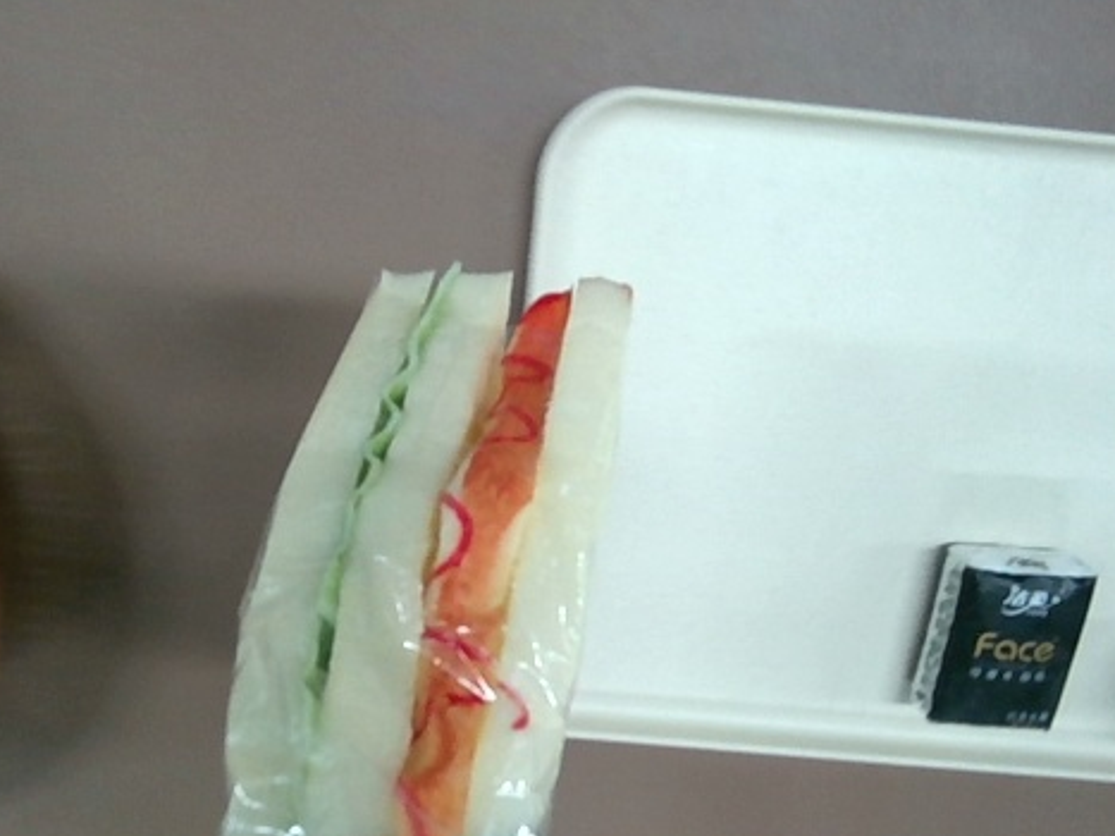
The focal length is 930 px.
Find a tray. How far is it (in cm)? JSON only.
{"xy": [922, 333], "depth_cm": 36.2}
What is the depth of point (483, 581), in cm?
12.6
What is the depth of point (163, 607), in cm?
41.0
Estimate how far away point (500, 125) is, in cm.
34.2
